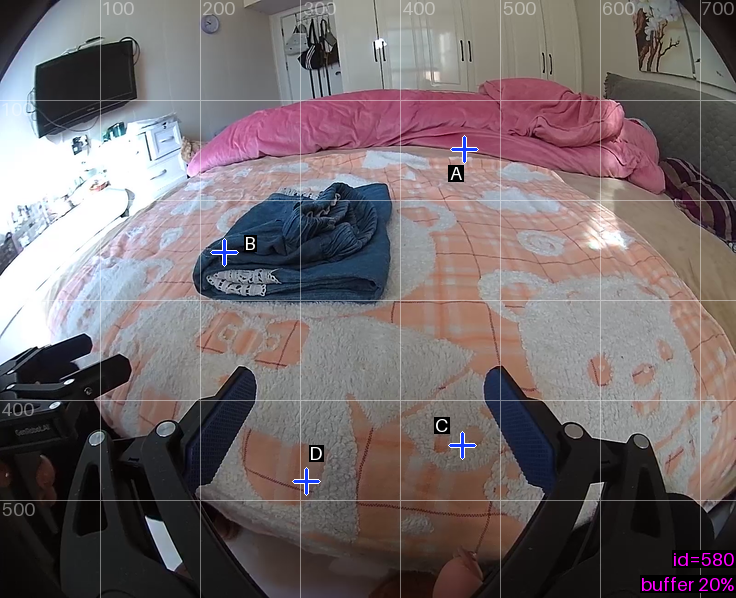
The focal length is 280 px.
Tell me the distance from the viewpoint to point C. The depth is 0.135 meters.
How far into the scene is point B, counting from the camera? That's 0.235 meters.
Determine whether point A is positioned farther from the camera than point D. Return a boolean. true
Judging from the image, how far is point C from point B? Best guess: 0.242 meters.
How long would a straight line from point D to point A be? The distance is about 0.835 meters.
